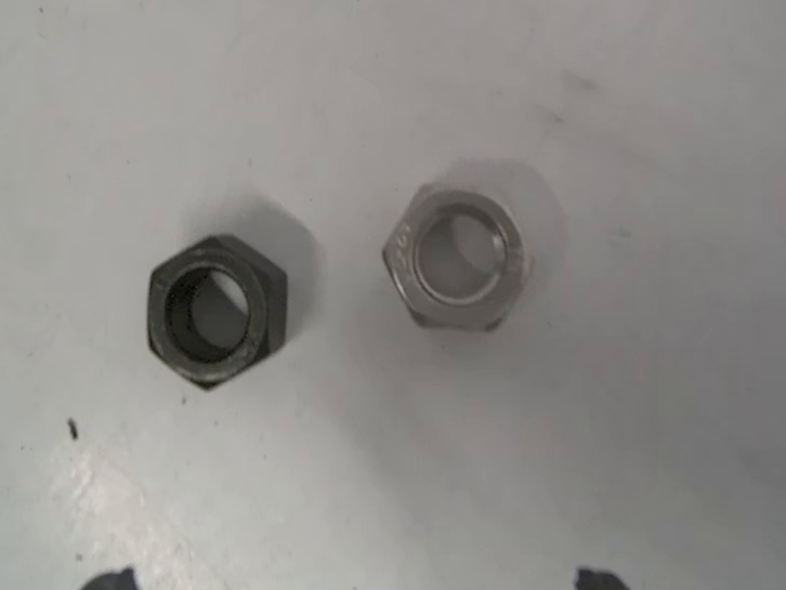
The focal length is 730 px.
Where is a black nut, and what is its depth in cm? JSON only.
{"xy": [225, 256], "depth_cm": 13.2}
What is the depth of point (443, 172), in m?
0.137
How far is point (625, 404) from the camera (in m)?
0.130
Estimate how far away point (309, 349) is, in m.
0.139
